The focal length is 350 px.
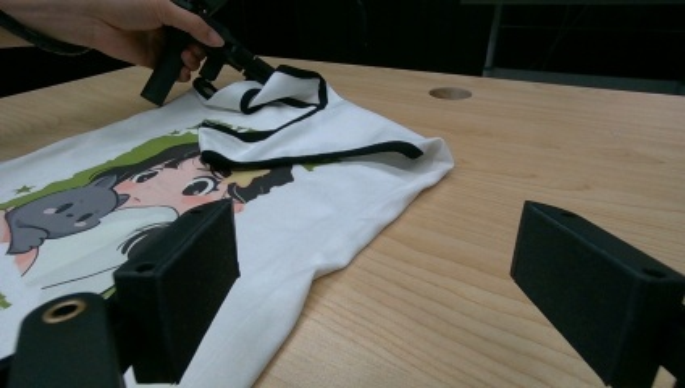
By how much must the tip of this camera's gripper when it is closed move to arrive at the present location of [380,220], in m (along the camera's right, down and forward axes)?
(0.014, 0.009, 0.095)

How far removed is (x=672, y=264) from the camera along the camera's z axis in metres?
0.175

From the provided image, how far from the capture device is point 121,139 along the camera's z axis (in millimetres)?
335

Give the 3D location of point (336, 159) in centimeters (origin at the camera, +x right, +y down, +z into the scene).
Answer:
(-0.4, -2.7, 27.8)

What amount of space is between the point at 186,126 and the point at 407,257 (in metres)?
0.277

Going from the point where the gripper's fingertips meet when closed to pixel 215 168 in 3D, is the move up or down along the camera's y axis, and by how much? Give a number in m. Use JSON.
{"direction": "up", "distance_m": 0.026}

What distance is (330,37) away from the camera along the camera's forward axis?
5.148ft

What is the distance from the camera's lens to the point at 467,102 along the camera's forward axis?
388 millimetres

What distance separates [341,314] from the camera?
15.9cm

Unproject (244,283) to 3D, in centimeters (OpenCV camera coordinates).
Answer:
(-4.8, 4.4, 17.2)

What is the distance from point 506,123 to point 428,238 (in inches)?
7.70

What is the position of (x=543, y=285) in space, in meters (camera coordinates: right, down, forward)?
(0.052, 0.024, 0.090)

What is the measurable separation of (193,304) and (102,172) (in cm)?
26.4

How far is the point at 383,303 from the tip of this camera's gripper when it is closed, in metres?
0.068

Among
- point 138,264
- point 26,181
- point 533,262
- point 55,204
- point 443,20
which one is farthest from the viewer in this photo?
point 443,20

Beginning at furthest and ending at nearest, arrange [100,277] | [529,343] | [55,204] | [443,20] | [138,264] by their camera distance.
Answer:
1. [443,20]
2. [55,204]
3. [100,277]
4. [529,343]
5. [138,264]

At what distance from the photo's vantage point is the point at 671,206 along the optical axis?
0.214 m

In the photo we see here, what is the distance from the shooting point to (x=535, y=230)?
0.093 m

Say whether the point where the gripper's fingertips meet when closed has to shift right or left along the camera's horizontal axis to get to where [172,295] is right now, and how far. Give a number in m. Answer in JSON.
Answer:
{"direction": "left", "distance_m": 0.041}

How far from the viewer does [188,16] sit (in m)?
0.350

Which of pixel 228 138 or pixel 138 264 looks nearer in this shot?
pixel 138 264

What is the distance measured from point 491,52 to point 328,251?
178.8 cm

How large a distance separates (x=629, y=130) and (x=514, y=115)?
9.5 centimetres

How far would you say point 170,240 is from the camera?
0.075 meters

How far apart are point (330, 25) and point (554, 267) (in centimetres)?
164.5

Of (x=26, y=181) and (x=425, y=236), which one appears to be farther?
(x=26, y=181)

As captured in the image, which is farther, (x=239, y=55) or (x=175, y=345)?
(x=239, y=55)
